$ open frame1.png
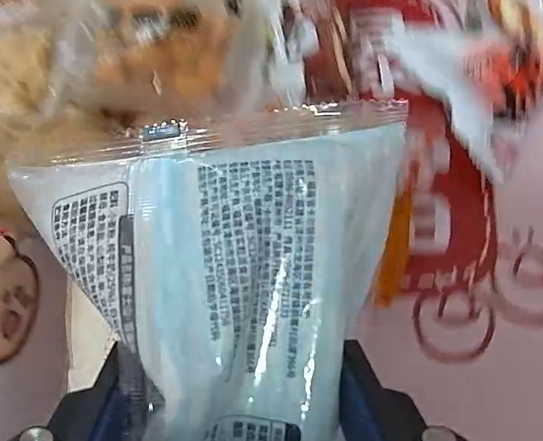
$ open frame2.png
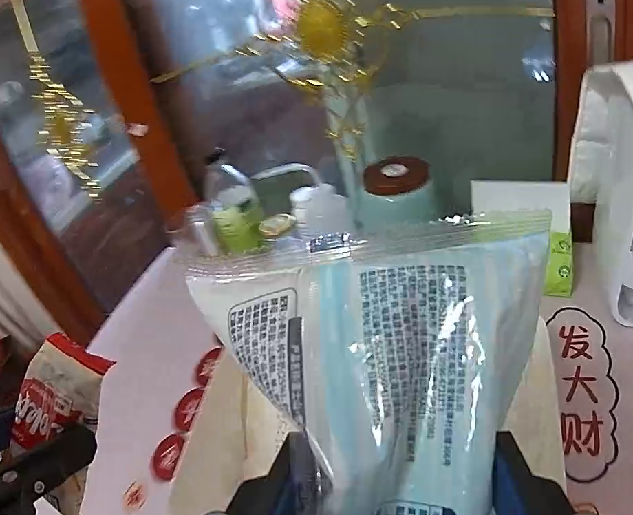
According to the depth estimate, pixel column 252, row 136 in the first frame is 11.9 cm from the camera.
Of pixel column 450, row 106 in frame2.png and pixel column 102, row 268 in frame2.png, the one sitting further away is pixel column 102, row 268 in frame2.png.
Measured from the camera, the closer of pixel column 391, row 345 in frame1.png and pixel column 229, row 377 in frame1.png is pixel column 229, row 377 in frame1.png.
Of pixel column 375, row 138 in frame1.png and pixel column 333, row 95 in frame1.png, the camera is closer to pixel column 375, row 138 in frame1.png.
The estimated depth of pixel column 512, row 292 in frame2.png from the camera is 10.4 cm.
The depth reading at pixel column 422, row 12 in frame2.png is 44.8 cm.
